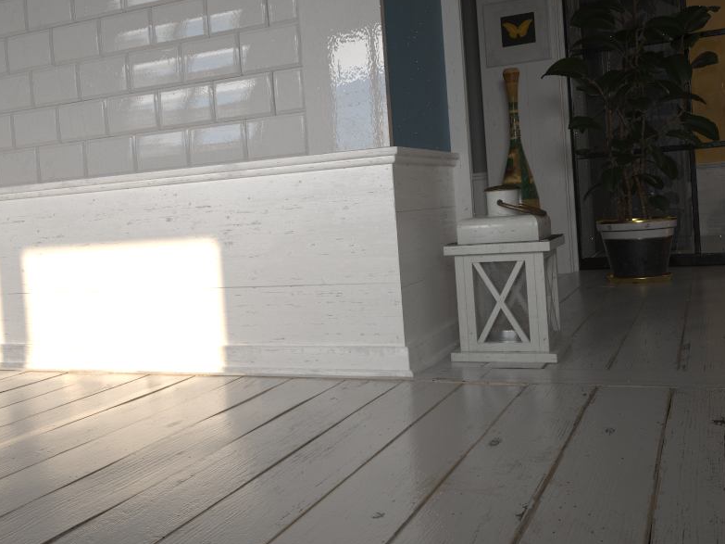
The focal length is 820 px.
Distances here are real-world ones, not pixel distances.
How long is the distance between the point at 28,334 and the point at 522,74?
9.98ft

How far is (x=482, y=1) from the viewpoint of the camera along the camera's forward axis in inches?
181

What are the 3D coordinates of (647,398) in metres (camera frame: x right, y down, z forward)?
(0.60, 0.27, 1.78)

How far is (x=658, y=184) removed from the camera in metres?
3.99

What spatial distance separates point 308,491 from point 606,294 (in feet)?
8.22

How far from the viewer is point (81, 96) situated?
96.8 inches

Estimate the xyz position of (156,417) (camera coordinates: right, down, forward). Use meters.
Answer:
(-0.47, 0.33, 1.88)

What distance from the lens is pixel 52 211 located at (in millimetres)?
2568

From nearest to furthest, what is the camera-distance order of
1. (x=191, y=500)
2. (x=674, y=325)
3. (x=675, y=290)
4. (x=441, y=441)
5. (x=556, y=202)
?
(x=191, y=500), (x=441, y=441), (x=674, y=325), (x=675, y=290), (x=556, y=202)

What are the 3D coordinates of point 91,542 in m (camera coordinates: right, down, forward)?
(-0.39, 0.39, 1.17)

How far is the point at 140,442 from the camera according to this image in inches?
66.0

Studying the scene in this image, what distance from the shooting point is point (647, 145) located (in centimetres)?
380

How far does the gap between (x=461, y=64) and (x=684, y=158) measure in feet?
7.62

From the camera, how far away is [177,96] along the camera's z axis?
7.60ft

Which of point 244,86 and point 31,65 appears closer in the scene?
point 244,86

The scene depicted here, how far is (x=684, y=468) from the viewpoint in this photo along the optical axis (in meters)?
1.35

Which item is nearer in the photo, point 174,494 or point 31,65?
point 174,494

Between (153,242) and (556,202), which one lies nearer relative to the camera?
(153,242)

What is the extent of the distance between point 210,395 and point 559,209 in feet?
9.69

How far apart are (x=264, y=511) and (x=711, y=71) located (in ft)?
12.9

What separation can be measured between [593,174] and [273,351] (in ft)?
9.50

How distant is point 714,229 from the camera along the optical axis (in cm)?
442

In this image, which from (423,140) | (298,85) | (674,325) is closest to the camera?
(298,85)
